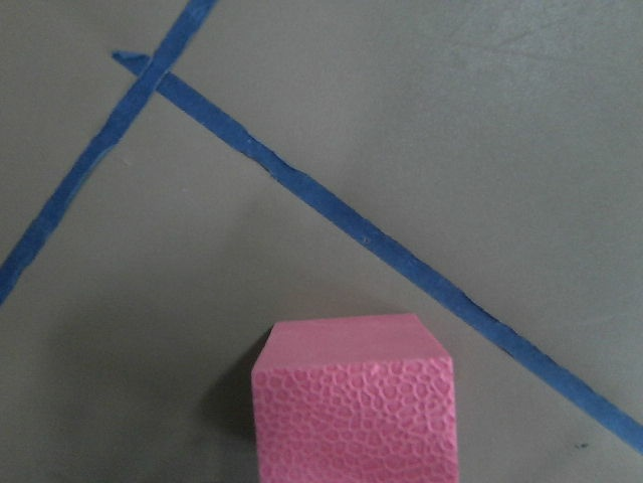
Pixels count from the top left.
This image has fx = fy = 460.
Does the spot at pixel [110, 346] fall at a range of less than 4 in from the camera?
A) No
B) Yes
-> A)
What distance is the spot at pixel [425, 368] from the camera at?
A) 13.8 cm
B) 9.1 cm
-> A)
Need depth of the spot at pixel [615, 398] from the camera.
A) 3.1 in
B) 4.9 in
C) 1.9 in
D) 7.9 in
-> D)
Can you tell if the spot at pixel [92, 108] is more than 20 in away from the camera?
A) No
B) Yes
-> A)
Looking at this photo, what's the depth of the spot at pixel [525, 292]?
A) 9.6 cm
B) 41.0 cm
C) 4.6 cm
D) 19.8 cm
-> D)
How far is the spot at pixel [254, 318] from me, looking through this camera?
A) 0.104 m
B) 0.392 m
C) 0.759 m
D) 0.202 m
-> D)
